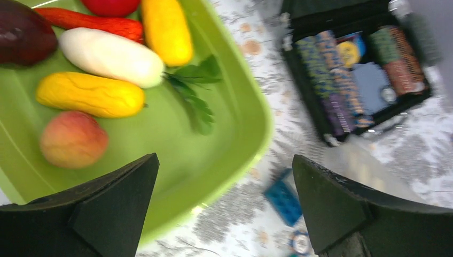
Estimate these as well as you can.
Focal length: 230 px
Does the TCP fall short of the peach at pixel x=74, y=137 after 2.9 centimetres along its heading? Yep
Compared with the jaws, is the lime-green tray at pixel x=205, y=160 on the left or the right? Left
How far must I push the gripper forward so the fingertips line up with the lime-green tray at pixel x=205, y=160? 3.9 inches
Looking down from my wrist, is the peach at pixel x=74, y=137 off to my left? Yep
